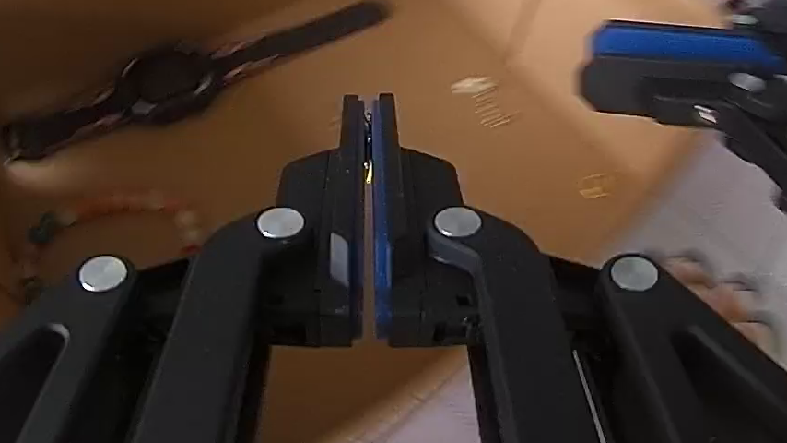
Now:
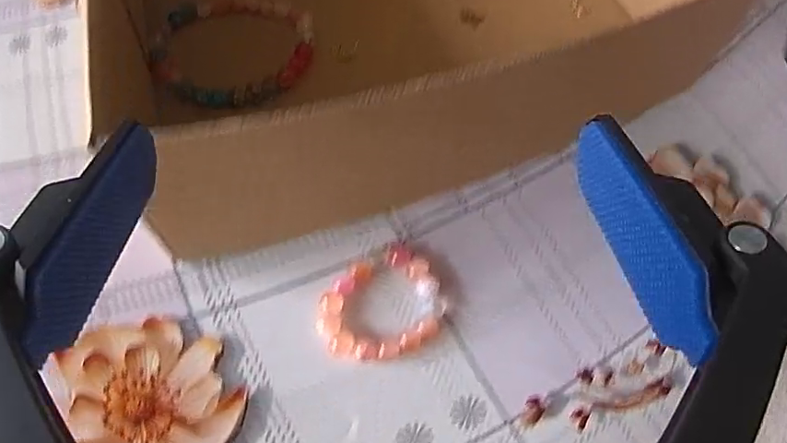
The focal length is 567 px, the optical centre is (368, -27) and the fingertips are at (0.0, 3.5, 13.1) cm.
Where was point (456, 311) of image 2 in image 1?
out of view
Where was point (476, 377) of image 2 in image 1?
out of view
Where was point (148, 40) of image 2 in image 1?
[13, 271]
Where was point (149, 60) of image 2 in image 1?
[22, 296]
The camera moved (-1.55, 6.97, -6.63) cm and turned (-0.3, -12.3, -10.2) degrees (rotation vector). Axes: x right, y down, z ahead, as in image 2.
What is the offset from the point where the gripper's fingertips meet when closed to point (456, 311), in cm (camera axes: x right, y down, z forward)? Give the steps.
In image 1: out of view, so can't triangulate
Depth ~ 21.0 cm
Right of the camera ~ 3.8 cm
Down from the camera ~ 14.5 cm
Offset = (right, down, depth) - fingertips = (3.8, 14.5, 21.0) - (0.0, 3.5, 13.1) = (3.8, 11.0, 7.9) cm
Is that point where the fingertips would close? no
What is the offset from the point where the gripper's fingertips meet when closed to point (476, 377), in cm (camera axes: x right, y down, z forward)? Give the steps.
In image 1: out of view, so can't triangulate
Depth ~ 18.7 cm
Right of the camera ~ 4.5 cm
Down from the camera ~ 16.6 cm
Offset = (right, down, depth) - fingertips = (4.5, 16.6, 18.7) - (0.0, 3.5, 13.1) = (4.5, 13.1, 5.6) cm
Is that point where the fingertips would close? no
